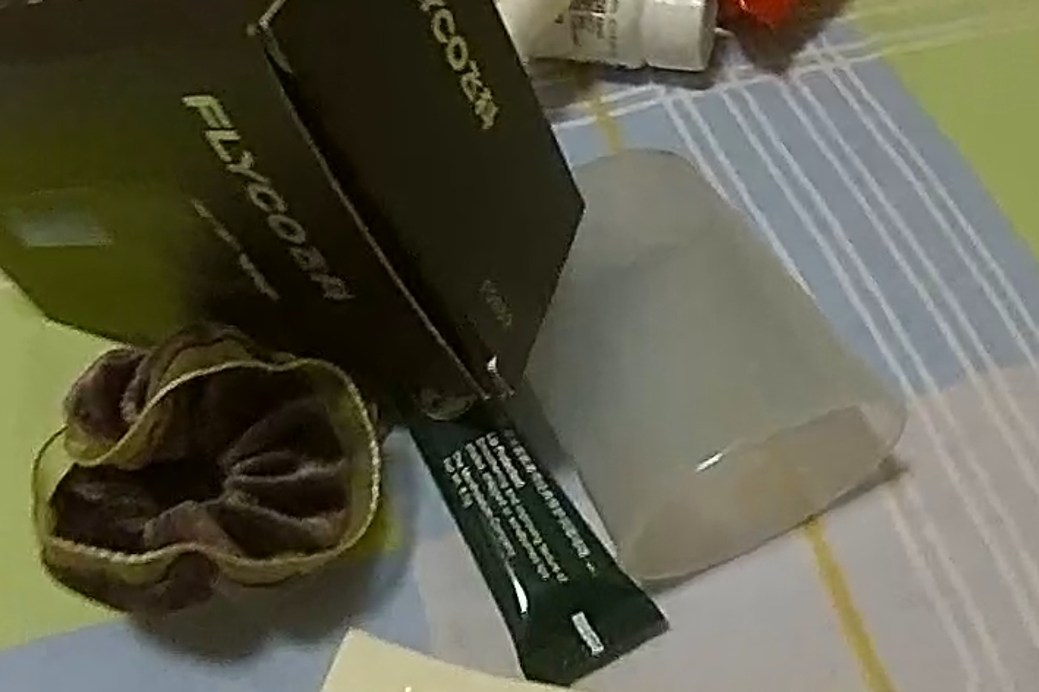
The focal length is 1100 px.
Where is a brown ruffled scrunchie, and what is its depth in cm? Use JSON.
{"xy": [208, 486], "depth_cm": 18.8}
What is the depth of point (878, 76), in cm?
28.4
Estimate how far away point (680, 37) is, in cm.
26.0
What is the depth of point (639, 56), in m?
0.268
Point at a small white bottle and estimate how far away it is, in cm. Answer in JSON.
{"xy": [641, 9], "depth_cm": 25.9}
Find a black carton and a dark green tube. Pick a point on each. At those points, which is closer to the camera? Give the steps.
Black carton: pixel (208, 126), depth ≈ 14.9 cm
Dark green tube: pixel (538, 551), depth ≈ 19.6 cm
Comparison: 14.9 < 19.6
Answer: black carton
